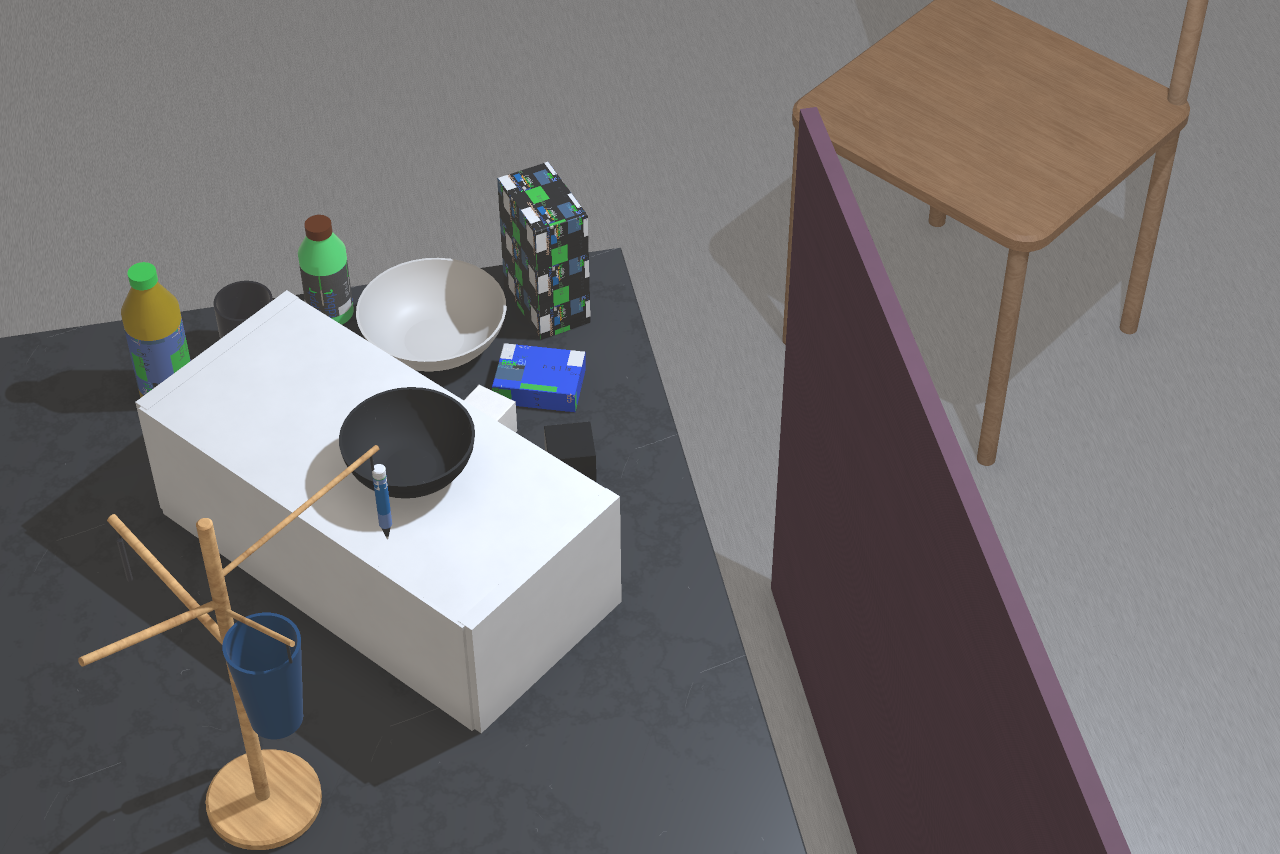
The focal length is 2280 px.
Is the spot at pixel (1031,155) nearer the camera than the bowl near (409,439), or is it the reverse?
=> The bowl near (409,439)
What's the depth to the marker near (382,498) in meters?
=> 2.04 m
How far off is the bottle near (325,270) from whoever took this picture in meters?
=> 2.55 m
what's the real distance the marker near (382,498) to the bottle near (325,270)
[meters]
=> 0.58 m
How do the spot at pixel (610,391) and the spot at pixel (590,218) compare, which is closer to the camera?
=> The spot at pixel (610,391)
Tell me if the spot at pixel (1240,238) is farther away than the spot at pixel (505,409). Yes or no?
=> Yes
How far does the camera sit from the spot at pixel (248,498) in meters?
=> 2.26 m
